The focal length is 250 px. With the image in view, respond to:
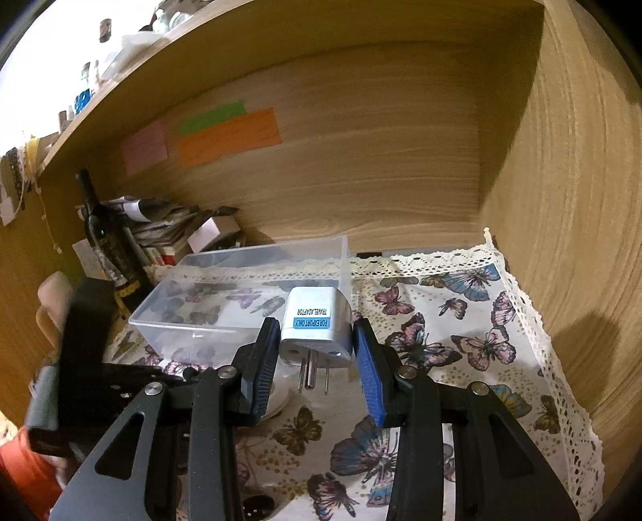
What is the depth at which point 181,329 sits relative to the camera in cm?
21.5

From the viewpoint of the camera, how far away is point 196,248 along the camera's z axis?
40.2cm

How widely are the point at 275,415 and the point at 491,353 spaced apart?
225mm

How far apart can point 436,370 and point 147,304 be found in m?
0.345

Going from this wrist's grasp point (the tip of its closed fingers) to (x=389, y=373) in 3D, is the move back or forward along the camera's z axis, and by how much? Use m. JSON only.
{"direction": "back", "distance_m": 0.052}

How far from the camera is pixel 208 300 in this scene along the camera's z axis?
372 mm

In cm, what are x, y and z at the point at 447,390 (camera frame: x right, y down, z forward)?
(4.4, 4.1, 6.7)

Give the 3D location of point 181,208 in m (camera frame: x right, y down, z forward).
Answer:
(-0.270, -0.117, 0.440)

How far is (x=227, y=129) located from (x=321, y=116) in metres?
0.161

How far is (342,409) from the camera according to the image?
19.5 cm

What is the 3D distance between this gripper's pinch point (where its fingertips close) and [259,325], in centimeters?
19.7

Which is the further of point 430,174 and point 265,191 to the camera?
point 265,191

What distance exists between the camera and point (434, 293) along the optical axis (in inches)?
11.56

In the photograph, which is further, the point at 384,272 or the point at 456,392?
the point at 384,272

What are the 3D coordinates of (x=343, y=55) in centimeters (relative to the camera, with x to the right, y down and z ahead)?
(4.1, -30.5, 25.9)

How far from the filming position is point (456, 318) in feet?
0.811

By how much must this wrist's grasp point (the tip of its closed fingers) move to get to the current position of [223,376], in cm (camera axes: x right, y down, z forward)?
(-3.2, 0.0, -5.6)

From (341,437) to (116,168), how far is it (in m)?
0.680

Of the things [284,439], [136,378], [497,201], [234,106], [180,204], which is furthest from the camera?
[180,204]

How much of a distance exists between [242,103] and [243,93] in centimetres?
1.8

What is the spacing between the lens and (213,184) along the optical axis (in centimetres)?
41.8

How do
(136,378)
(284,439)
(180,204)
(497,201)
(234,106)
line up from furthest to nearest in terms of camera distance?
(180,204) → (234,106) → (497,201) → (284,439) → (136,378)

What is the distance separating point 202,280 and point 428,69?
49.0cm

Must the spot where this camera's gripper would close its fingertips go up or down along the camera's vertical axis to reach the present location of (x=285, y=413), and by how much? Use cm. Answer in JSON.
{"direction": "down", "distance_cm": 9.9}

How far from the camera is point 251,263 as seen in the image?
1.203ft

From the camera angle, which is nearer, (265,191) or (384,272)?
(384,272)

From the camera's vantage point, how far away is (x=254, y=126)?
34.7 centimetres
